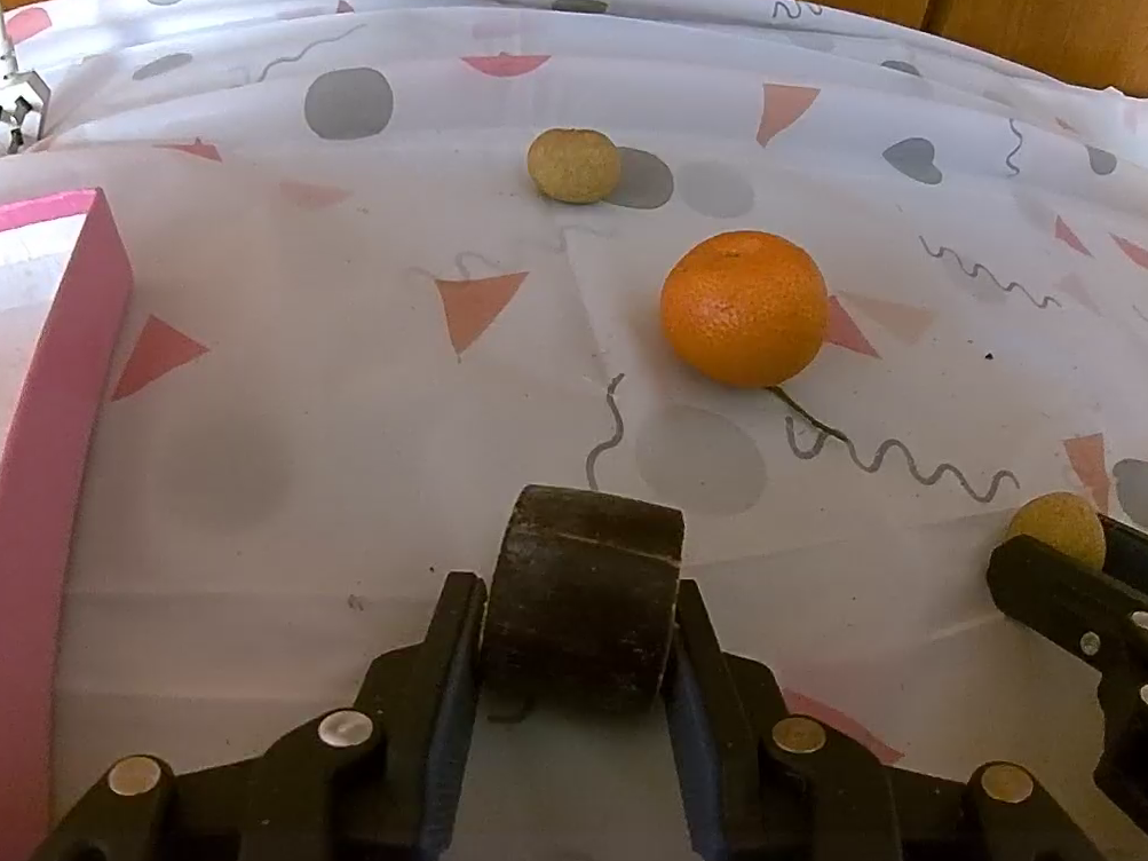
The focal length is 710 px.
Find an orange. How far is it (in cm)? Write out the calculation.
Position in the image: (747, 299)
Edge pixels: (660, 309), (828, 309)
Size in the image = 828 - 660 = 168 px
Actual size ≈ 3.9 cm
Distance = focal length × actual size / size in the image = 710 × 3.9 / 168 = 16.5 cm
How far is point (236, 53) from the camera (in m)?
0.26
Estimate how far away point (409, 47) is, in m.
0.27
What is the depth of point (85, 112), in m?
0.23
